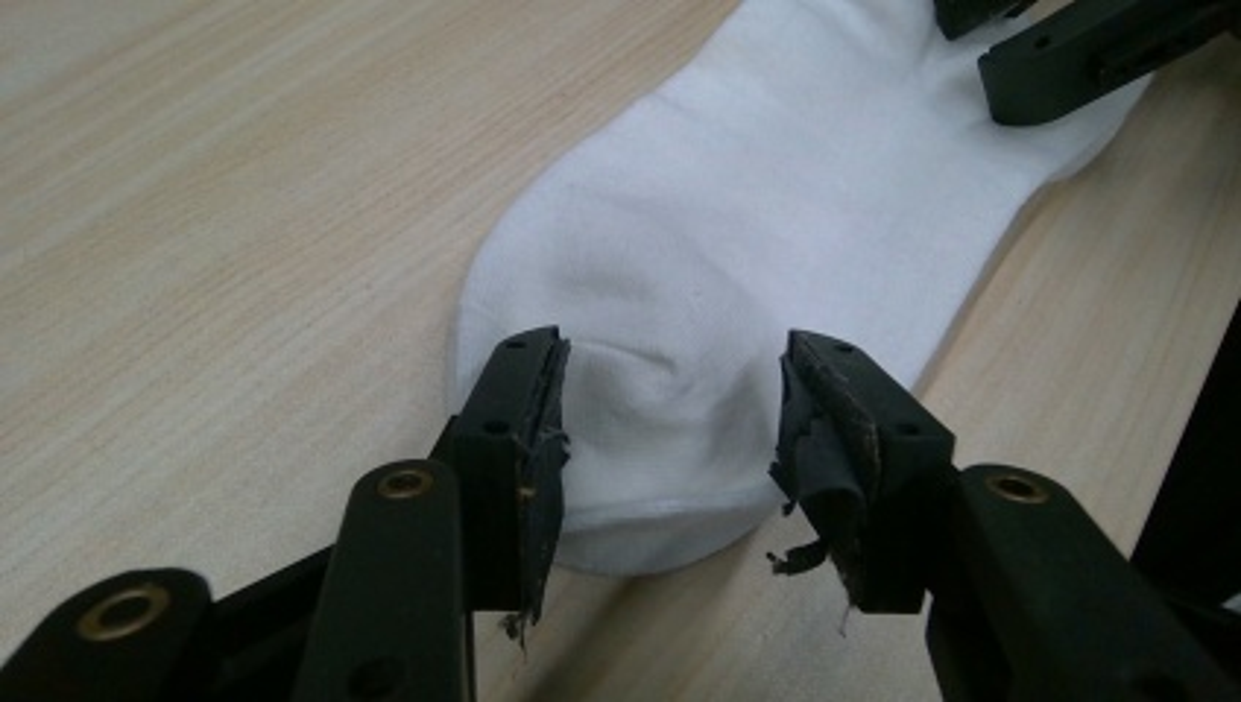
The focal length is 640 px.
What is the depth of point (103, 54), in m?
0.139
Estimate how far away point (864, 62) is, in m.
0.161
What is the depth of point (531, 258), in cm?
11.2
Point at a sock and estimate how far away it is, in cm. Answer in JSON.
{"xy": [794, 194], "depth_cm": 14.0}
